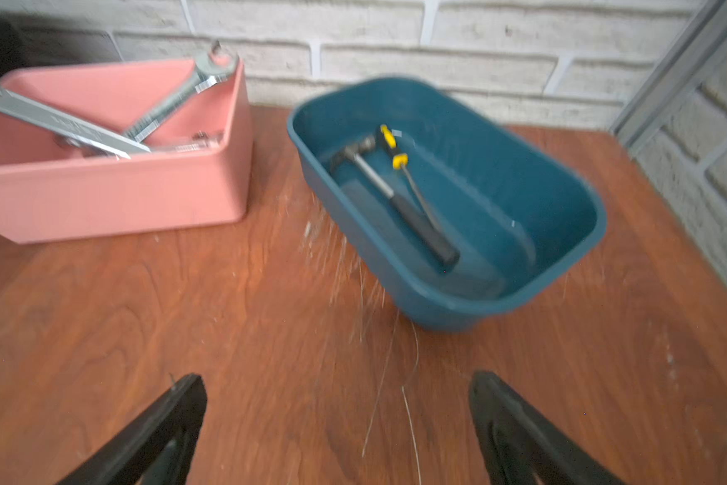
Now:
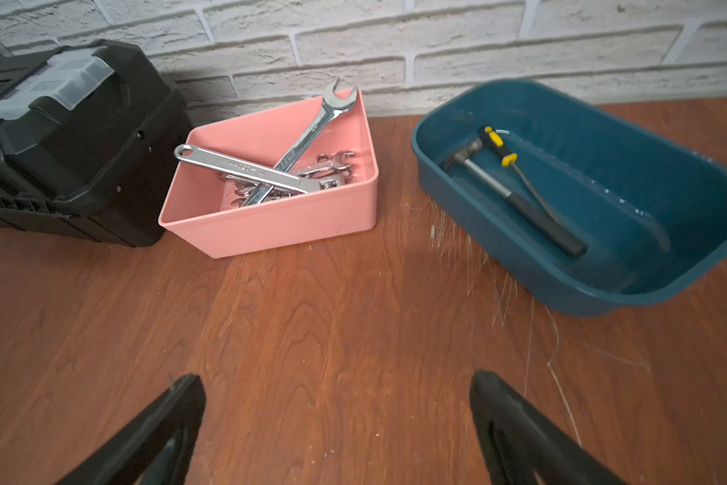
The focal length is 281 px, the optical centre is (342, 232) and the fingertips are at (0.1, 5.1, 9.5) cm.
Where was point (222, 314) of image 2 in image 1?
[0, 319]
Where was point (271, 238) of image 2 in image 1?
[97, 218]
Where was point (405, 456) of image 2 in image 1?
out of view
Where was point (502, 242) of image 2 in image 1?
[364, 241]
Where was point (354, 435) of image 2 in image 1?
out of view
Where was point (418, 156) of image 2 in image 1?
[293, 140]
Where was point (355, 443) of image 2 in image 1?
out of view
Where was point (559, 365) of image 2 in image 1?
[414, 390]
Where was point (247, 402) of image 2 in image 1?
out of view
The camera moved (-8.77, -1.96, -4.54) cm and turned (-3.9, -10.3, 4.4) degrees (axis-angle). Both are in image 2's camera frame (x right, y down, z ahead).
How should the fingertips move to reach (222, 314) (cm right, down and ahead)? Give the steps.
Match in image 1: (0, 319)
Lens distortion: small
With the camera's turn undone = (0, 319) rotated by (3.9, 10.3, -4.4) degrees = (114, 305)
Disparity in x = 114 − 222 = -108 px
Pixels from centre = 114 − 342 = -228 px
Depth = (focal length × move right − pixels from centre × move ahead) / disparity = (281 × (-8.77) − (-228) × (-4.54)) / (-108) = (-2464.37 − 1035.12) / (-108) = -3499.49 / (-108) = 32.4 cm
Right of the camera ≈ -13.8 cm
Down from the camera ≈ 8.9 cm
From the fingertips = (right, down, depth) − fingertips = (-13.8, 8.9, 32.4) − (0.1, 5.1, 9.5) = (-13.9, 3.8, 22.9) cm
Between the fingers? no
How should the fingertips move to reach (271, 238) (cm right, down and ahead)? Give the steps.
Match in image 1: (97, 218)
Lens distortion: small
With the camera's turn undone = (97, 218) rotated by (3.9, 10.3, -4.4) degrees = (173, 216)
Disparity in x = 173 − 271 = -98 px
Pixels from centre = 173 − 342 = -169 px
Depth = (focal length × move right − pixels from centre × move ahead) / disparity = (281 × (-8.77) − (-169) × (-4.54)) / (-98) = (-2464.37 − 767.26) / (-98) = -3231.63 / (-98) = 33.0 cm
Right of the camera = (x − centre x) × depth / focal length = (271 − 342) × 33.0 / 281 = -8.3 cm
Down from the camera = (y − centre y) × depth / focal length = (238 − 232) × 33.0 / 281 = 0.7 cm
From the fingertips = (right, down, depth) − fingertips = (-8.3, 0.7, 33.0) − (0.1, 5.1, 9.5) = (-8.4, -4.4, 23.5) cm
Between the fingers? no
